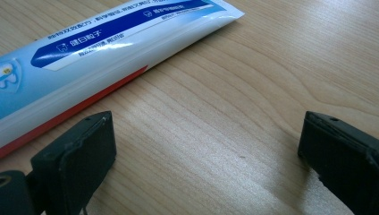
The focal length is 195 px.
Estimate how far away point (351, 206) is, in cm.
6.2
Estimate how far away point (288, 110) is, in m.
0.109
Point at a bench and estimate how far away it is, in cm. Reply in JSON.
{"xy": [249, 81], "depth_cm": 11.7}
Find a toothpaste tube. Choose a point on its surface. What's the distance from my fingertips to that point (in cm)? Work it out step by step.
Where the fingertips would meet: pixel (204, 122), depth: about 11.2 cm
Toothpaste tube: pixel (89, 49), depth: about 9.3 cm
Forward = object depth - fingertip depth = 9.3 - 11.2 = -1.9 cm
Right of the fingertips: about -5.7 cm
Down from the fingertips: about -3.6 cm
Distance = sqrt(forward^2 + right^2 + down^2) = sqrt((-1.9)^2 + (-5.7)^2 + (-3.6)^2) = 7.0 cm
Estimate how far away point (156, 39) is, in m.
0.106
